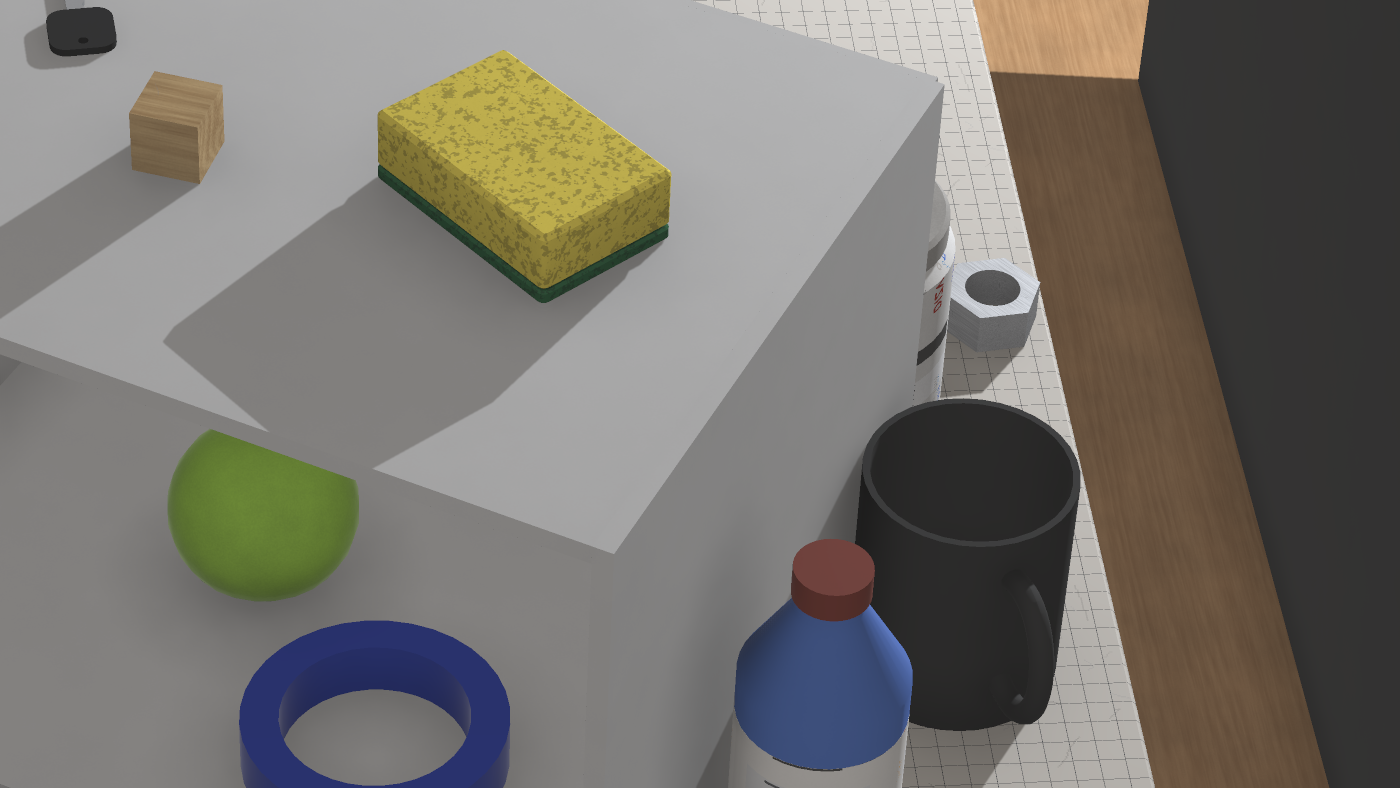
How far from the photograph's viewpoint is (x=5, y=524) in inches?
73.35

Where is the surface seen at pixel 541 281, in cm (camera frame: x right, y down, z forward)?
(-5.7, -4.1, 160.7)

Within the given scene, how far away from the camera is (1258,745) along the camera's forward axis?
2.728 meters

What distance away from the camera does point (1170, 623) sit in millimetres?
2804

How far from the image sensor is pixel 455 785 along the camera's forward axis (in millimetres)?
1730

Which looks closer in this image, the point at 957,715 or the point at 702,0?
the point at 957,715

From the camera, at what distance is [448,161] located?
1623mm

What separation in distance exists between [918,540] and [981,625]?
0.049m

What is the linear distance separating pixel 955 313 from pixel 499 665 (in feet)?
0.977

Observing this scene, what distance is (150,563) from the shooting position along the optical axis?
1849 millimetres

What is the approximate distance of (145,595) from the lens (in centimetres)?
183.5

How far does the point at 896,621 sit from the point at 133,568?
1.055 feet

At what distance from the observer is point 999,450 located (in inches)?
71.49

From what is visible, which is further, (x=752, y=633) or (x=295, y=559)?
(x=295, y=559)

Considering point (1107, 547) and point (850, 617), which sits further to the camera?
point (1107, 547)

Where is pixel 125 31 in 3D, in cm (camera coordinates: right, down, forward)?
(-22.3, -14.1, 172.6)

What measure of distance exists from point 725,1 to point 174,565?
476 mm

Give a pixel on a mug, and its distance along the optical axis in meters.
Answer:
(971, 591), 1.756 meters
